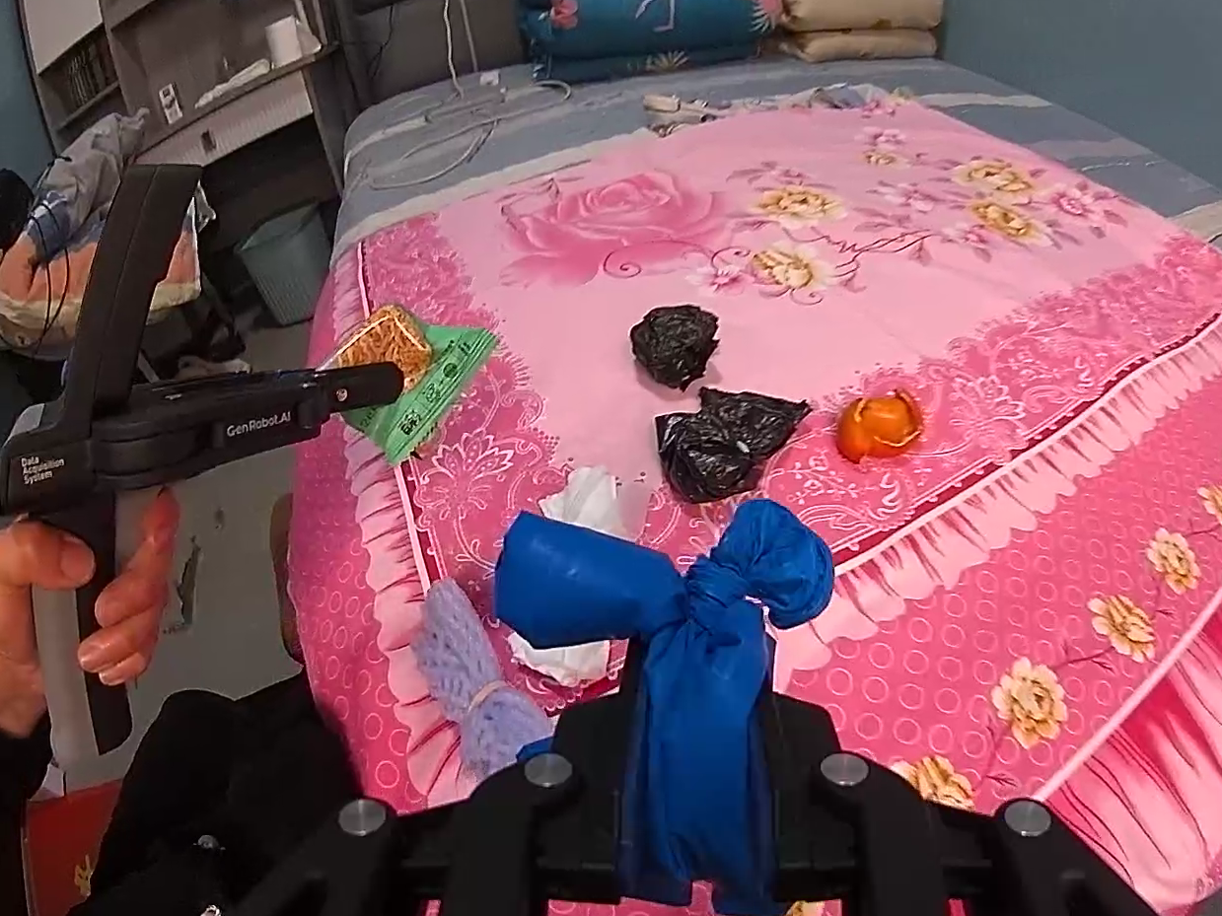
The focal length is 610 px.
Prompt: Locate a knotted blue plastic bag with one point.
Response: 691,639

Prompt: Could a parallel gripper set to 0.064 m close around the orange peel?
Response: yes

